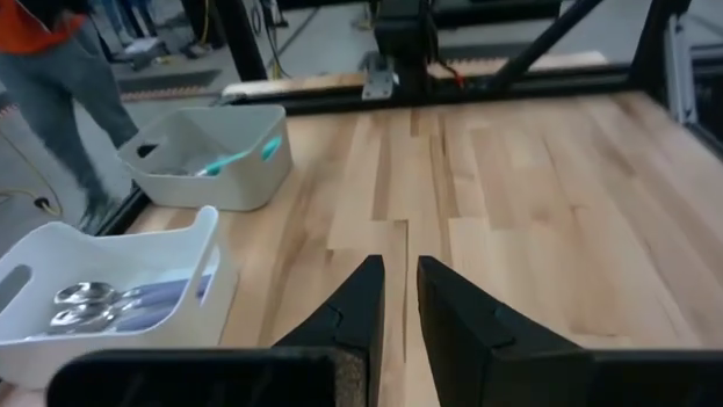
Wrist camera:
Query: Is it the surface at 1,241 or the surface at 481,222 that's farther from the camera?
Options: the surface at 1,241 | the surface at 481,222
Result: the surface at 1,241
Query: The surface at 245,48: more than 170 in from the lens or not?
Options: Yes | No
Result: No
Query: Give the depth of the surface at 565,234 relative to the camera.
Options: 15 in | 28 in
Result: 15 in
Query: Would the surface at 207,36 be farther from the viewpoint than the surface at 573,196?
Options: Yes | No
Result: Yes
Query: Is the camera more than 13 in away from the surface at 472,160?
Options: No | Yes
Result: Yes
Query: Report the point-to-point distance between the surface at 481,222 and the surface at 245,48.
Options: 68 in | 40 in | 116 in | 196 in
Result: 68 in
